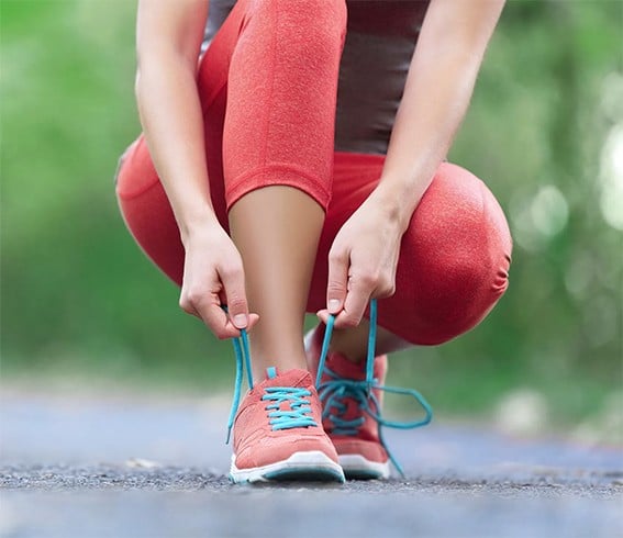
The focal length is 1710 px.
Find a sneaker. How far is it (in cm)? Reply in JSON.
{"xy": [351, 410], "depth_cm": 170.8}
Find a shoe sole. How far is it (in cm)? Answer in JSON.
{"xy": [291, 470], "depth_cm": 133.4}
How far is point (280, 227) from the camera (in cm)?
140.7
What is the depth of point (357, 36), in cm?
168.6
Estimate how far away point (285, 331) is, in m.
1.408
